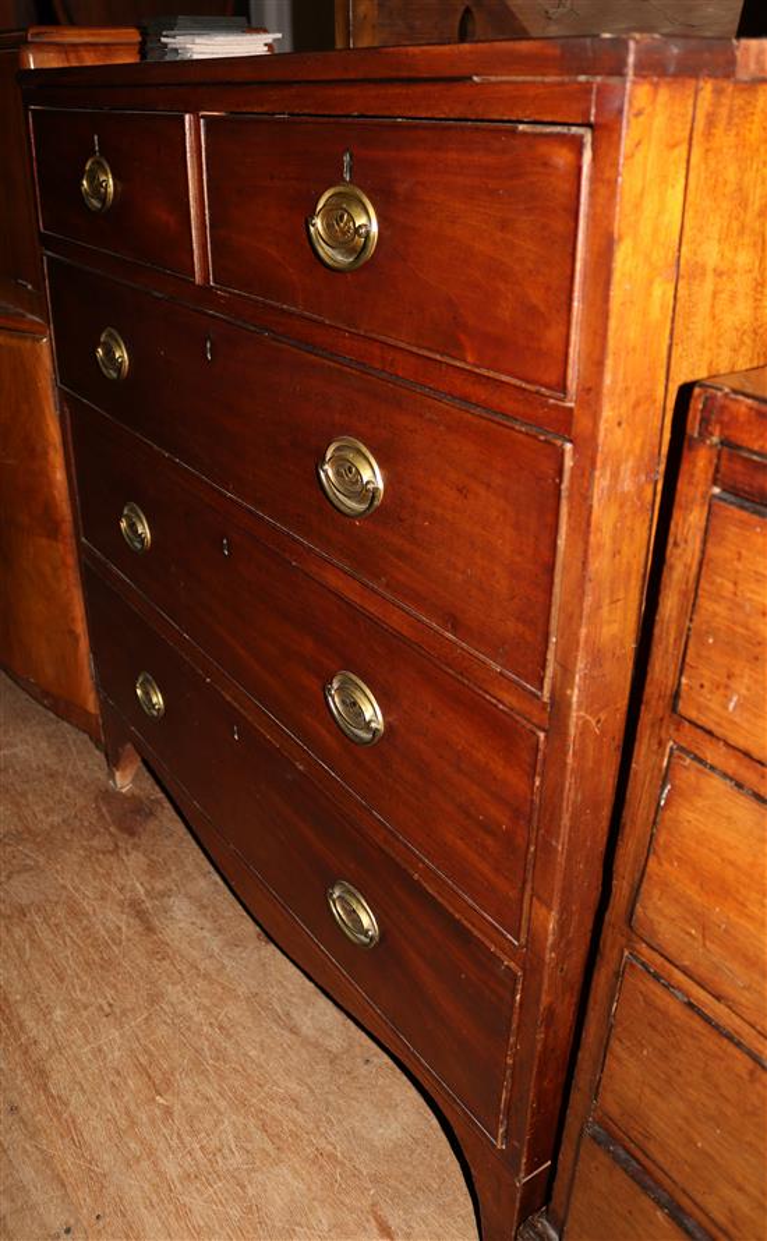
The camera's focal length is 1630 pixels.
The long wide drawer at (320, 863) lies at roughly 56.2 inches from the camera.
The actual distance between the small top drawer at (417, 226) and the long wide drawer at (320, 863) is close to 23.6 inches.
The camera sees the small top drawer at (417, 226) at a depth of 41.9 inches.
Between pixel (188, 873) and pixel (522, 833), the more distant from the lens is pixel (188, 873).
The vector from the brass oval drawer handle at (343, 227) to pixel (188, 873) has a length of 35.8 inches.
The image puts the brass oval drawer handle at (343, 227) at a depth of 44.1 inches.
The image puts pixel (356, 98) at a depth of 42.4 inches.
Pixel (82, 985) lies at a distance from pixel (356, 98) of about 37.9 inches.
